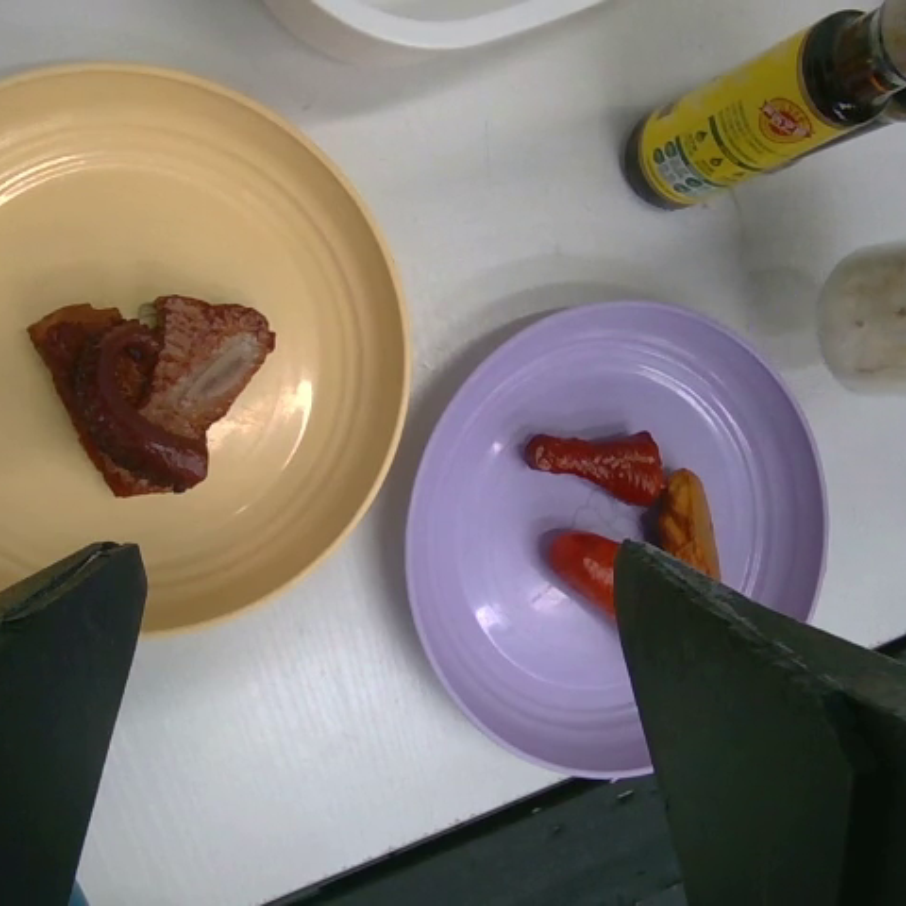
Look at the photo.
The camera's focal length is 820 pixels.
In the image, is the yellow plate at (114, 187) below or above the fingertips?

above

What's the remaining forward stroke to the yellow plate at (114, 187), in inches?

7.4 in

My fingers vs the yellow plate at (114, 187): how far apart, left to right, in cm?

9.8 cm to the left

